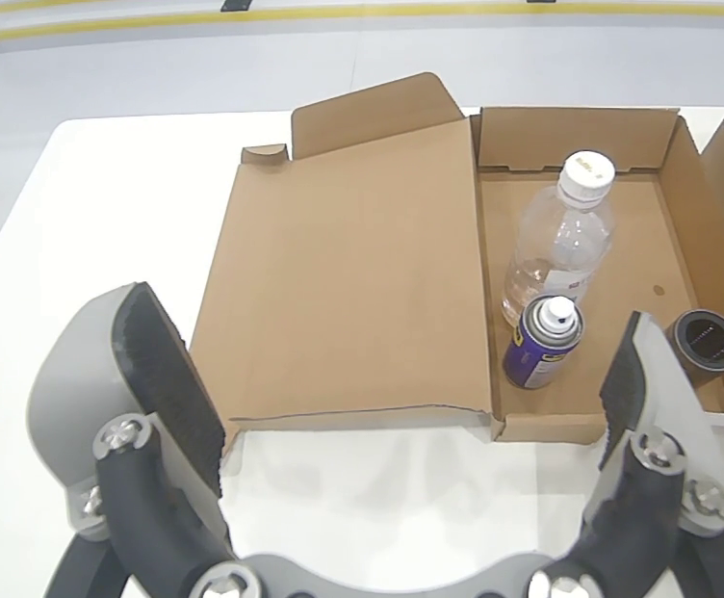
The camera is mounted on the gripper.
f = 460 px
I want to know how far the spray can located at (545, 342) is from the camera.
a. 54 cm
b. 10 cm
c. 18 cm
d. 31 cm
d
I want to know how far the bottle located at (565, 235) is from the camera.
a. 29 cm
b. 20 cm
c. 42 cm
a
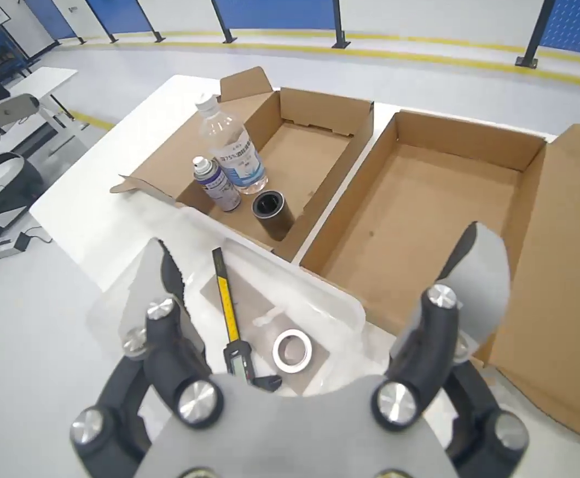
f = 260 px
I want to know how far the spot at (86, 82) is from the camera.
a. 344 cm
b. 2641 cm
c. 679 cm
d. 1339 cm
a
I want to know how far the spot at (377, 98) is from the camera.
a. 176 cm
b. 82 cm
a
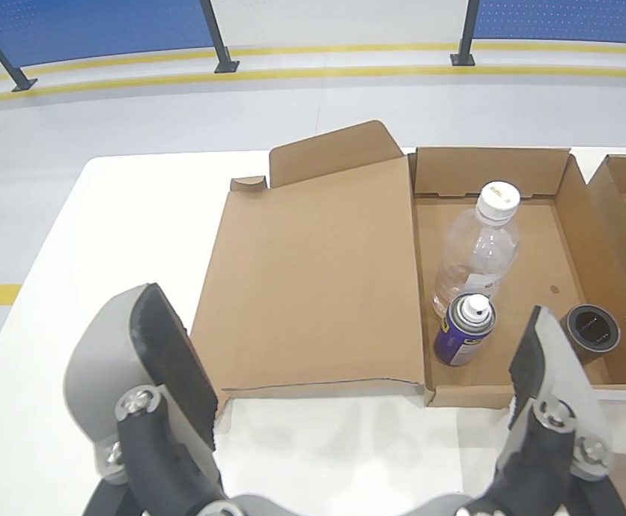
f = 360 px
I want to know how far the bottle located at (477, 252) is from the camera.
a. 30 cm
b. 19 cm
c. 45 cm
a
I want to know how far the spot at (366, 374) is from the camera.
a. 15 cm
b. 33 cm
b
